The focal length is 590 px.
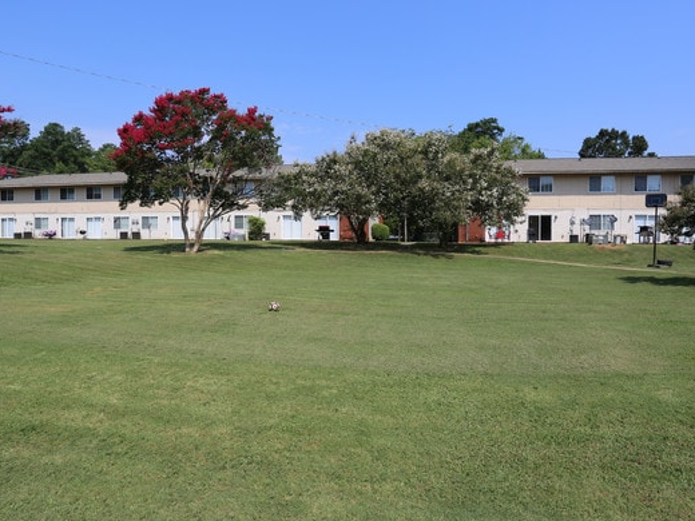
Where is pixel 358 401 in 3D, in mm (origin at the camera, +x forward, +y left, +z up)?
(5738, -110, -1380)

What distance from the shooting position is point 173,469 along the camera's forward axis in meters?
4.25

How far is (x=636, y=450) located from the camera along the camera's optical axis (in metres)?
4.64

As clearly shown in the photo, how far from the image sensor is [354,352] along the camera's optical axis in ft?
26.0

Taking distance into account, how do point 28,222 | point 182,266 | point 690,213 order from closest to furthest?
1. point 690,213
2. point 182,266
3. point 28,222

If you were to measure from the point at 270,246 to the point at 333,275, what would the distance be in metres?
15.4

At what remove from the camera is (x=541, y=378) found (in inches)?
263

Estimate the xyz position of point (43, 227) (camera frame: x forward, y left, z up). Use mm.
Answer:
(55721, 28873, 3107)

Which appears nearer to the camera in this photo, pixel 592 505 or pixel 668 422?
pixel 592 505

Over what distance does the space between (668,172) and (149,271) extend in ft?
128

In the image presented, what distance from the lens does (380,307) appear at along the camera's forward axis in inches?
495

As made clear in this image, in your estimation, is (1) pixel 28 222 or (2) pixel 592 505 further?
(1) pixel 28 222

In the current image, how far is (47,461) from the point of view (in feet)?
14.3

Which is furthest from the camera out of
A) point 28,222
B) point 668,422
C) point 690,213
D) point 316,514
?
point 28,222

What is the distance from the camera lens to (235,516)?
3.63 m

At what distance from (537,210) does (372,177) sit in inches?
678

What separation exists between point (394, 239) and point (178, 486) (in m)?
48.6

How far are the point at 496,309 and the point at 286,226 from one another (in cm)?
3977

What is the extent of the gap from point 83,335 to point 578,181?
4367 cm

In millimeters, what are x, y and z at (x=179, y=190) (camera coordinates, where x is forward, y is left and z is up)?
(34415, 9821, 4105)

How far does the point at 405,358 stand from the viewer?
759 centimetres

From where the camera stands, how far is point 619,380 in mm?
6654
